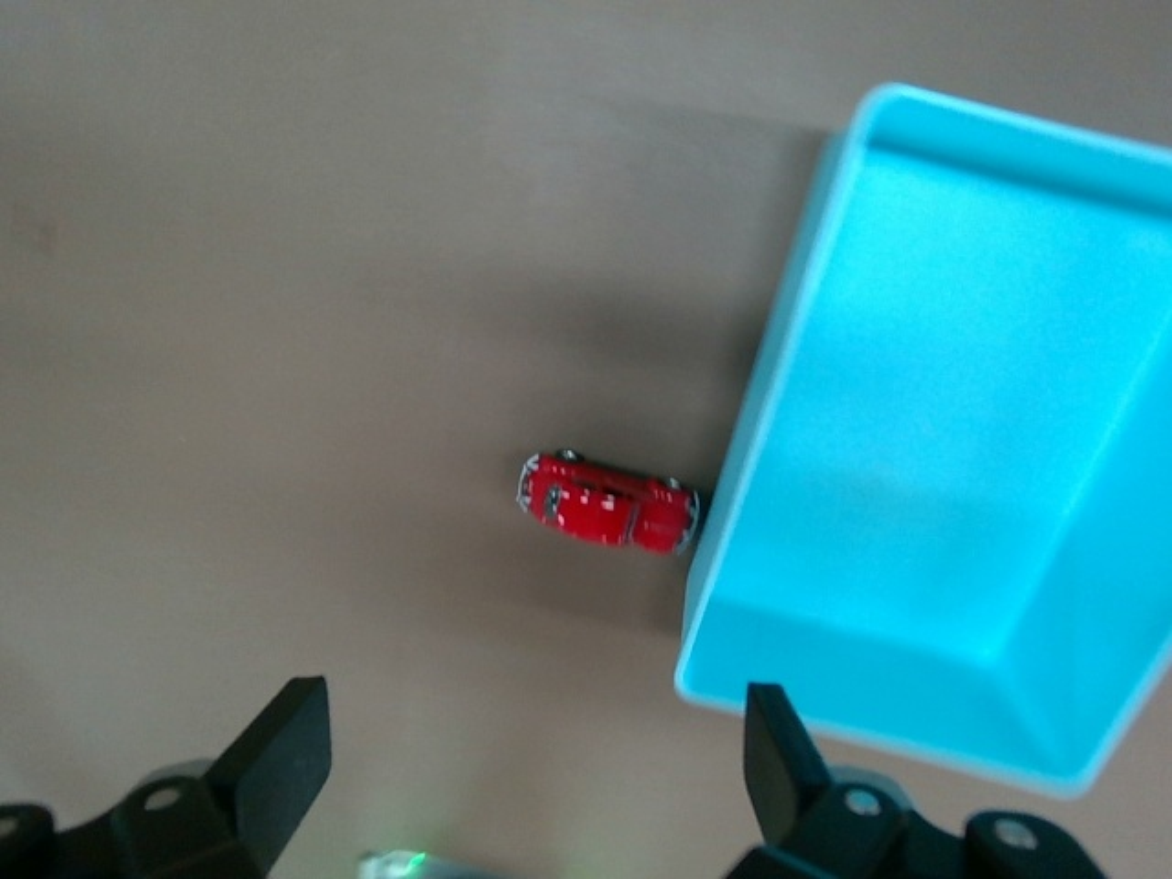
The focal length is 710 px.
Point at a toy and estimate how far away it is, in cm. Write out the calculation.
Position in the image: (605, 504)
Edges: (521, 478), (695, 529)
Apparent size = sqrt((695 - 521)**2 + (529 - 478)**2) = 181 px
Actual size ~ 11.5 cm
Depth = focal length * actual size / apparent size = 710 * 11.5 / 181 = 45.1 cm
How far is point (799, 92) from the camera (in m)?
0.381
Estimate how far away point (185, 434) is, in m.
0.482
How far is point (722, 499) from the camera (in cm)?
40.7
